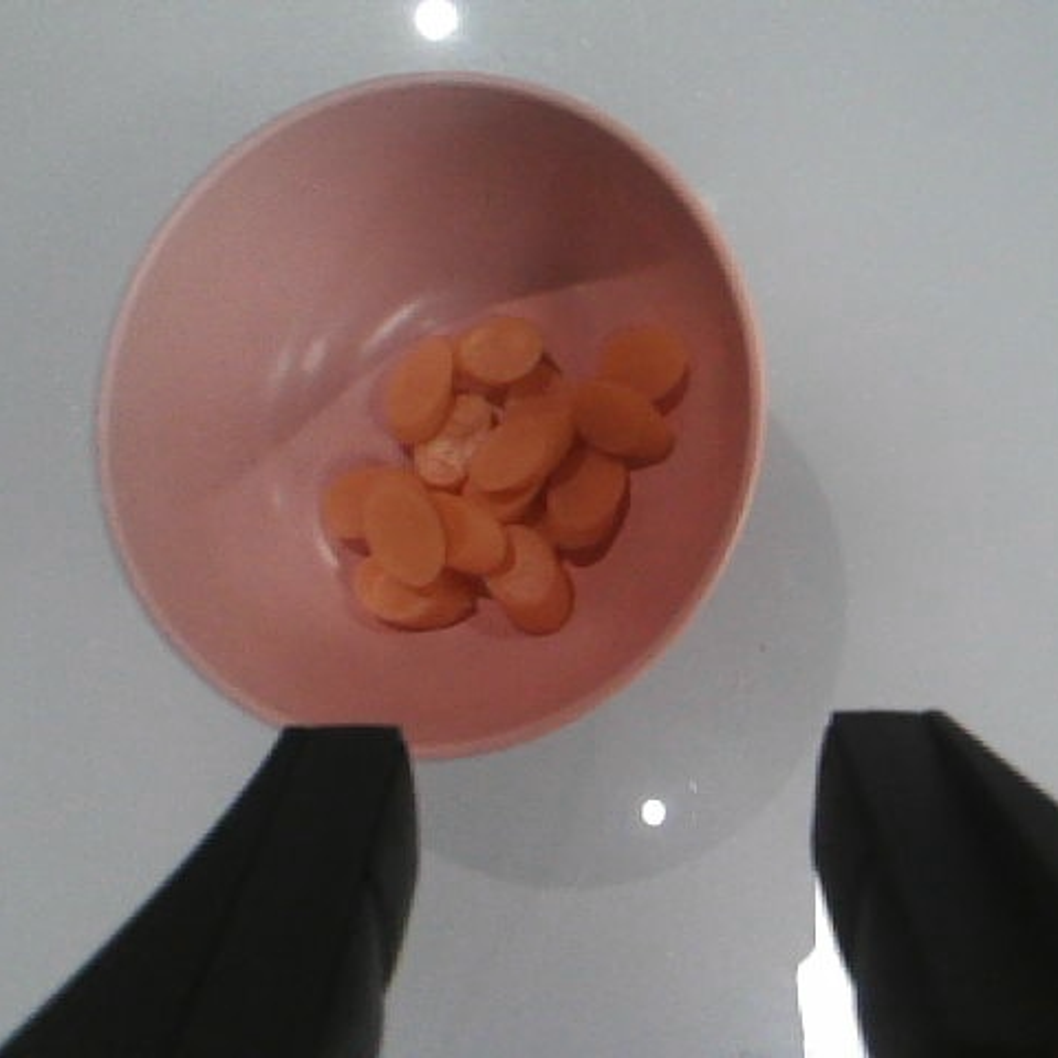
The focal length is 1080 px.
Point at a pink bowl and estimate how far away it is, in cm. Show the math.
Location: (406, 208)
Edges: (111, 340), (752, 481)
Apparent span = sqrt((752 - 111)**2 + (481 - 340)**2) = 656 px
Real span ~ 13.5 cm
Distance from the camera = focal length * real span / apparent span = 1080 * 13.5 / 656 = 22.2 cm
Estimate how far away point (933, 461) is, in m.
0.263
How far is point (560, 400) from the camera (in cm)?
26.1
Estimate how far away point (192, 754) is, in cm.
27.9
